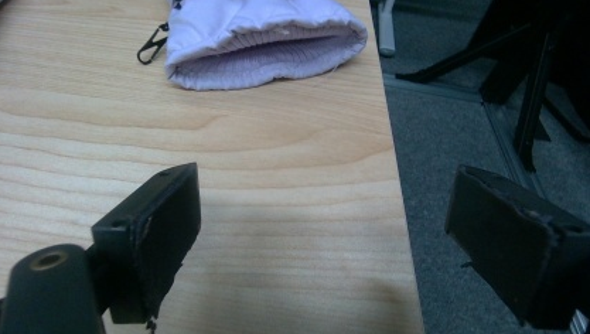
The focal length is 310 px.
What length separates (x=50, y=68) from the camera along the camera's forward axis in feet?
0.560

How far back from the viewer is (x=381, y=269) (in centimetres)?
11.8

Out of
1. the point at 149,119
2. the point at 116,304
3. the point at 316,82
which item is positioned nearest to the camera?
the point at 116,304

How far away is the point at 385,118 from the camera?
0.175 metres

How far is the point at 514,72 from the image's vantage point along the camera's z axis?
1.148 m

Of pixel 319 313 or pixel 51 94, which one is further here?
pixel 51 94

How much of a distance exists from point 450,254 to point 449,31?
1.300 metres

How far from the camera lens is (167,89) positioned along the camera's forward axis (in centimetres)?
17.0

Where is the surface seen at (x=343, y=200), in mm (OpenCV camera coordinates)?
(21, 15, 135)

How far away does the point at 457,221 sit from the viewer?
0.088 metres

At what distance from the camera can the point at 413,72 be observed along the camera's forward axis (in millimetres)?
1324

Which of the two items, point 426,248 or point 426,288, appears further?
point 426,248

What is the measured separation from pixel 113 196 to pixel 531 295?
0.139 meters

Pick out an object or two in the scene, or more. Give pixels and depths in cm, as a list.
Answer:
- small black clip [152,45]: 19.0 cm
- grey floor [444,125]: 113.4 cm

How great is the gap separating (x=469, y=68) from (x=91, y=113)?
1.584 m

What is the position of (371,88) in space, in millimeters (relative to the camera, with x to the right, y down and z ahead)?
(47, -49, 191)

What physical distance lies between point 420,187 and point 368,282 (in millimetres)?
904

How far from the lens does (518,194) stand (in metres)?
0.073
